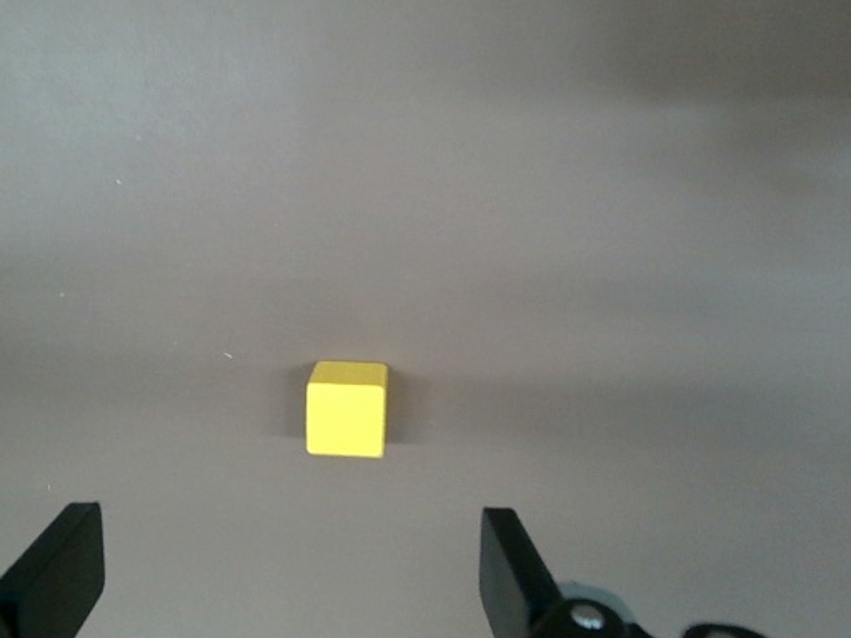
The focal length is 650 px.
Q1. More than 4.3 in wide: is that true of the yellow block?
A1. No

